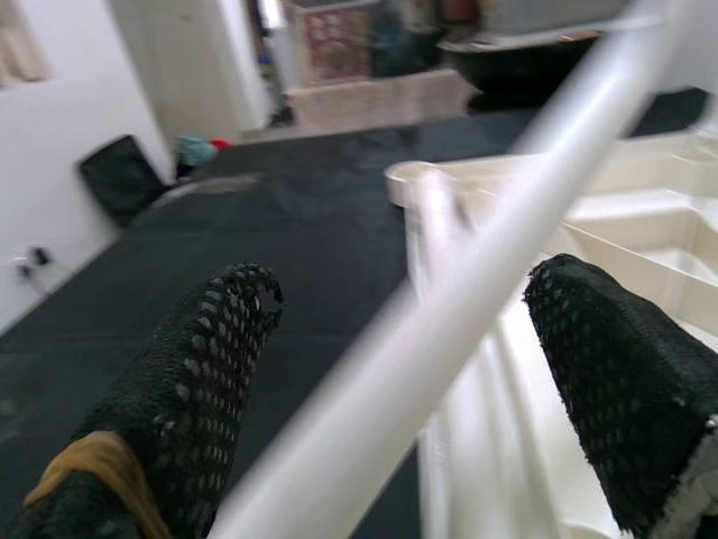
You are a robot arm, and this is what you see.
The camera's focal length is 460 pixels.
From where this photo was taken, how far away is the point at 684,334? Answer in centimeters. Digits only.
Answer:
6.6
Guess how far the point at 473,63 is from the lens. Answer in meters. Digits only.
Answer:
0.866
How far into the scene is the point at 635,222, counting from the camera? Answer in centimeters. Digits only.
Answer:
34.4
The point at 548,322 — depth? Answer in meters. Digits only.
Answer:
0.090
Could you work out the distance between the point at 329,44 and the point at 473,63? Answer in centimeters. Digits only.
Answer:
45.9
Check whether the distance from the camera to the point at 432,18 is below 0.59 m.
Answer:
Nope
